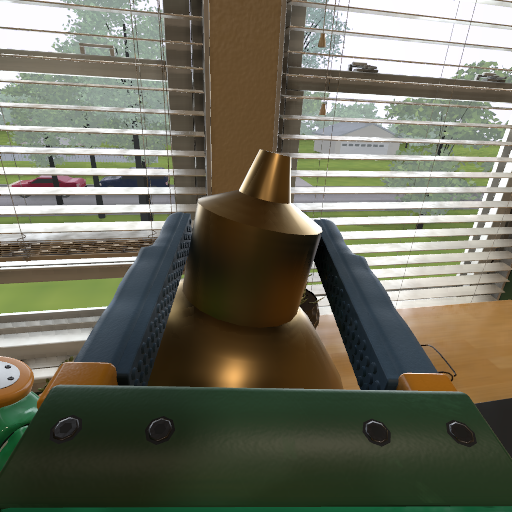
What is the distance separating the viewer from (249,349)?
12.9 centimetres

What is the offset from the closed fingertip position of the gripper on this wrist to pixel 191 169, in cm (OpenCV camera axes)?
(-15.9, -20.3, 63.5)

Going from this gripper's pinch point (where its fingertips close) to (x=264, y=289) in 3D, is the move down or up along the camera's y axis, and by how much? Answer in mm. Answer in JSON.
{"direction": "down", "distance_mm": 27}

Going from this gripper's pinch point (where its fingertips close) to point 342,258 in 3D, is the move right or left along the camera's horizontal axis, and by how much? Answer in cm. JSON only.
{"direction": "right", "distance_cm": 3.7}

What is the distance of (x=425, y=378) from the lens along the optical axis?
0.077 metres

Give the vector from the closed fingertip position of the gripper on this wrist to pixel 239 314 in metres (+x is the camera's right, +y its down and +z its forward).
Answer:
(-0.005, 0.037, -0.036)

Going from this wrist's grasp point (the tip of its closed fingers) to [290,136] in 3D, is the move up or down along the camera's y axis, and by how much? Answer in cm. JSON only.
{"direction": "up", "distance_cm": 28.1}

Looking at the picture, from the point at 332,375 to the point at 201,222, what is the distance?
98 millimetres

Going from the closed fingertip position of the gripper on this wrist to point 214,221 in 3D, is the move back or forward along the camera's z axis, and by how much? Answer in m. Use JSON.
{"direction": "back", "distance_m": 0.042}

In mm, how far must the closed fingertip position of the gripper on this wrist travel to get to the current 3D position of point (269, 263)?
46

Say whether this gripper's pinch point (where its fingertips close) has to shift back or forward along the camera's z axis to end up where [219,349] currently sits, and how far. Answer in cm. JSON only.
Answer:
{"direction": "back", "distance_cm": 4.1}

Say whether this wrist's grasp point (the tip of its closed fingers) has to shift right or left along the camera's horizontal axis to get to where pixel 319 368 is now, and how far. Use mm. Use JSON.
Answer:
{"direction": "right", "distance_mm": 31}

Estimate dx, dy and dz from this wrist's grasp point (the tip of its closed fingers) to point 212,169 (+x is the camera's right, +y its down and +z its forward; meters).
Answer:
(-0.104, -0.199, 0.620)

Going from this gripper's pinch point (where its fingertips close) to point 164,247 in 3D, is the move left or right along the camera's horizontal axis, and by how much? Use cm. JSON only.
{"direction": "left", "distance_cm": 3.4}

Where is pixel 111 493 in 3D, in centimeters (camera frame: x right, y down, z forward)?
(-2.0, 3.3, 4.5)

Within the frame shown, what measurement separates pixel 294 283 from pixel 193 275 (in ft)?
0.142

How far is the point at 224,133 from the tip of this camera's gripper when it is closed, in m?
0.656

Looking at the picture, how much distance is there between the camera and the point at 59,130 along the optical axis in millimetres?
682

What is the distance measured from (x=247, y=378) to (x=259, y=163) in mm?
87

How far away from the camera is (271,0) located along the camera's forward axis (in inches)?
26.33
